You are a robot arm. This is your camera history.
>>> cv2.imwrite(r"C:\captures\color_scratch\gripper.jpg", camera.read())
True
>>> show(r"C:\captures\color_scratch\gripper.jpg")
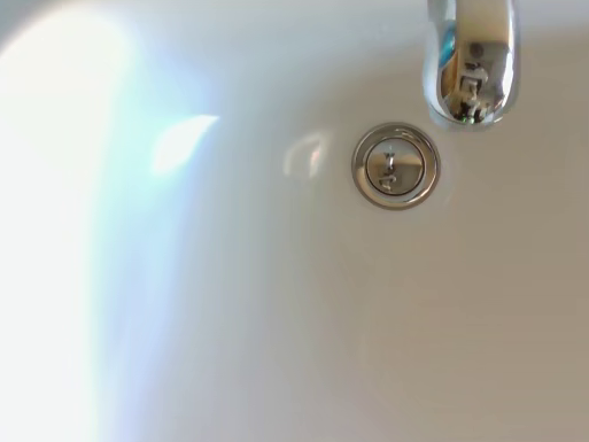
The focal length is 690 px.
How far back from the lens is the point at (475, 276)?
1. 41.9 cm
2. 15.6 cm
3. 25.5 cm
1

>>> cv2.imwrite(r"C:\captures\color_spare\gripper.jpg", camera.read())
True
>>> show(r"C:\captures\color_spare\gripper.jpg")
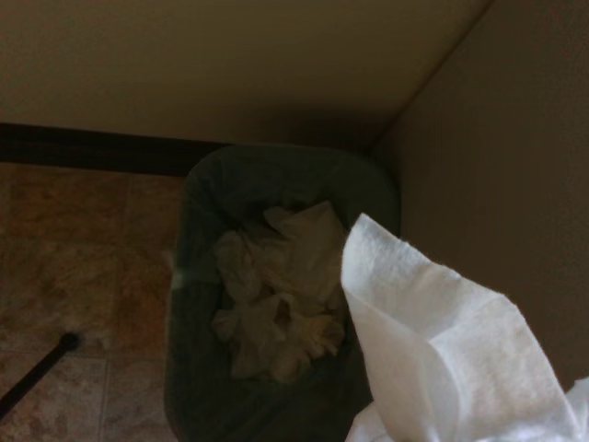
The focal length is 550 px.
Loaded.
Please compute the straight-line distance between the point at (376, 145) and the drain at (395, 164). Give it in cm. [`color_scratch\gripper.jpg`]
1.7 cm

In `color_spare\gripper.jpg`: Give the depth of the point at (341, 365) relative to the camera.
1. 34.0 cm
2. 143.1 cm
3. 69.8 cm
3

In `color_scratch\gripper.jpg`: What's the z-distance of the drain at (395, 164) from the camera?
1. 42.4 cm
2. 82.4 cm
1

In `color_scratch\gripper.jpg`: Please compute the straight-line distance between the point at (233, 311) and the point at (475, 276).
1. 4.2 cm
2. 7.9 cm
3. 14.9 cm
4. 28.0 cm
3

